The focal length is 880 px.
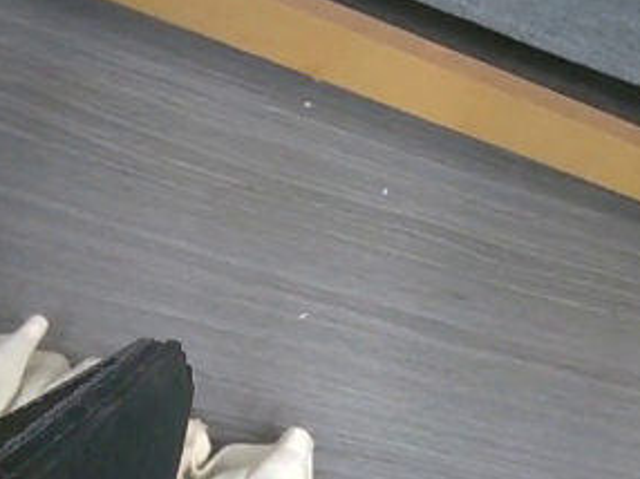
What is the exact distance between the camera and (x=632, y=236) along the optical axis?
17.74 inches

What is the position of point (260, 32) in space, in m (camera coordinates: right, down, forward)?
(-0.022, -0.081, 0.353)

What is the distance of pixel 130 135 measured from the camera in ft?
1.337

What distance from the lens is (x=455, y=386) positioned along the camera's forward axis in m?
0.415

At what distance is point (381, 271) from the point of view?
0.419 meters

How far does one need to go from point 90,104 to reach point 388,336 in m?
0.169

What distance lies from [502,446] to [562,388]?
0.143 ft

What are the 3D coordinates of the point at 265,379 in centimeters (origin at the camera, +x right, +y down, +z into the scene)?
(-2.3, 6.2, 39.8)

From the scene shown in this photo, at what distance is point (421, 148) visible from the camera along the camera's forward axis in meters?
0.435

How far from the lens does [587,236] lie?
1.460 ft

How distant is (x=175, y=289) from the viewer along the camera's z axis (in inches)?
15.68

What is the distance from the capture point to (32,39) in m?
0.407

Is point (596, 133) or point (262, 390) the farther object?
point (262, 390)

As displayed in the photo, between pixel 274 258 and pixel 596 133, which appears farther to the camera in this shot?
pixel 274 258

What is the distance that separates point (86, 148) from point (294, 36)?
0.369 ft

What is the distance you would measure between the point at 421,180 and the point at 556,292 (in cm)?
8.9

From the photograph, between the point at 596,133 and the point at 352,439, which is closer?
the point at 596,133

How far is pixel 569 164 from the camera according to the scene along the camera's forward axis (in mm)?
383

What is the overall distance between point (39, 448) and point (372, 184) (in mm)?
334

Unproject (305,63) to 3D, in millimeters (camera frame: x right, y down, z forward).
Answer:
(-5, -72, 367)

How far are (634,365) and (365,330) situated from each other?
0.473 feet
